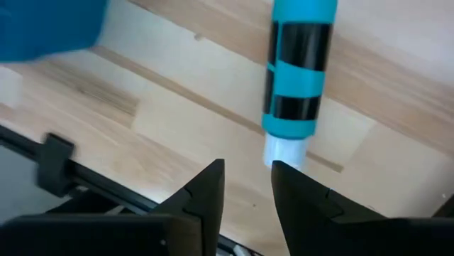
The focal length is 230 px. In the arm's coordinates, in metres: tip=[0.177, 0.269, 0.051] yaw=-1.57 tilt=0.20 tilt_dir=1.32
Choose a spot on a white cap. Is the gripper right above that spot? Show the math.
White cap: at (284, 149)
Going straight down, the gripper lands at: (257, 129)
Offset right in the image: about 0.018 m
Offset up in the image: about -0.003 m
Image right, in the arm's axes = (cos(yaw), sin(yaw)) = (cos(-1.57), sin(-1.57)) = (0.001, -1.000)
Image up, in the arm's axes = (-sin(yaw), cos(yaw)) = (1.000, 0.001)
Move = offset right * image right + offset up * image up = 0.018 * (0.001, -1.000) + (-0.003) * (1.000, 0.001) = (-0.003, -0.018) m
Target = tip + move = (0.177, 0.269) + (-0.003, -0.018) = (0.174, 0.251) m
Distance to move = sqrt((-0.003)^2 + (-0.018)^2) = 0.018 m
Lined up (within 0.02 m)? 0.018 < 0.02, so yes
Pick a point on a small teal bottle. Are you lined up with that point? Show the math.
Small teal bottle: at (303, 17)
Going straight down, the gripper lands at: (257, 129)
Offset right in the image: about 0.022 m
Offset up in the image: about 0.068 m
Image right, in the arm's axes = (cos(yaw), sin(yaw)) = (cos(-1.57), sin(-1.57)) = (0.001, -1.000)
Image up, in the arm's axes = (-sin(yaw), cos(yaw)) = (1.000, 0.001)
Move = offset right * image right + offset up * image up = 0.022 * (0.001, -1.000) + 0.068 * (1.000, 0.001) = (0.068, -0.022) m
Target = tip + move = (0.177, 0.269) + (0.068, -0.022) = (0.245, 0.247) m
Distance to move = sqrt(0.068^2 + (-0.022)^2) = 0.071 m
Lined up (within 0.02 m)? 0.071 >= 0.02, so no
